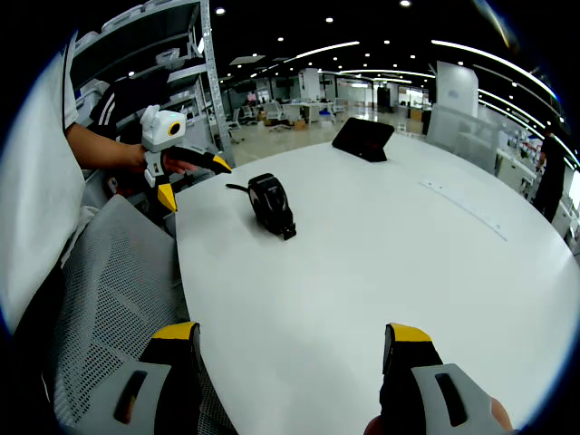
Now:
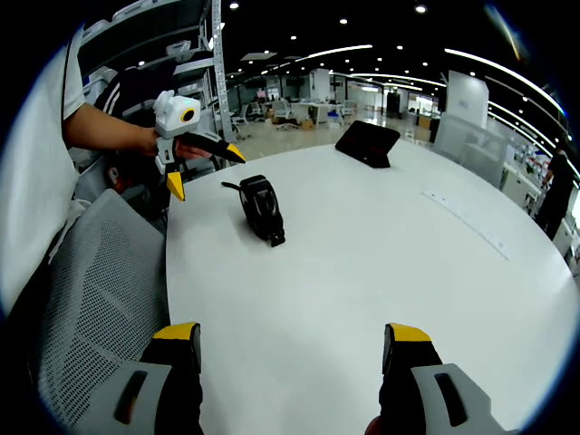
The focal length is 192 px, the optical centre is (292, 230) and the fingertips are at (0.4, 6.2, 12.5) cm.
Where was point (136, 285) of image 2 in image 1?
[150, 287]
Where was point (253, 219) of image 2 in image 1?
[263, 216]
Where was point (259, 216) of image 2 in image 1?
[271, 211]
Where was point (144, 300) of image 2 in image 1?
[159, 302]
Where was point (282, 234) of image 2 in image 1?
[293, 227]
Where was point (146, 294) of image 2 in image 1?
[161, 296]
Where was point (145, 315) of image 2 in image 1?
[161, 318]
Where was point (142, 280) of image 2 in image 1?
[156, 282]
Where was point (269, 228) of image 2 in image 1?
[280, 223]
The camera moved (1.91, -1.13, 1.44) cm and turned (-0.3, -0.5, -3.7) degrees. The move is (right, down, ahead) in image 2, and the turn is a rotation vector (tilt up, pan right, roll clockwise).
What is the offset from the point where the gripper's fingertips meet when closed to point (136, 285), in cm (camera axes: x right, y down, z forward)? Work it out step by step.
Match in image 1: (150, 287)
Lens distortion: too large to triangulate
Depth by eye ≈ 20.1 cm
Right of the camera ≈ -22.5 cm
Down from the camera ≈ 7.9 cm
Offset = (right, down, depth) − fingertips = (-22.5, 7.9, 20.1) − (0.4, 6.2, 12.5) = (-22.9, 1.7, 7.6) cm
Would closing now pinch that exact spot? no
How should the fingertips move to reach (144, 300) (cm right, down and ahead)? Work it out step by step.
Match in image 1: (159, 302)
Lens distortion: too large to triangulate
Depth by eye ≈ 20.0 cm
Right of the camera ≈ -21.1 cm
Down from the camera ≈ 10.0 cm
Offset = (right, down, depth) − fingertips = (-21.1, 10.0, 20.0) − (0.4, 6.2, 12.5) = (-21.5, 3.8, 7.5) cm
Would closing now pinch that exact spot? no
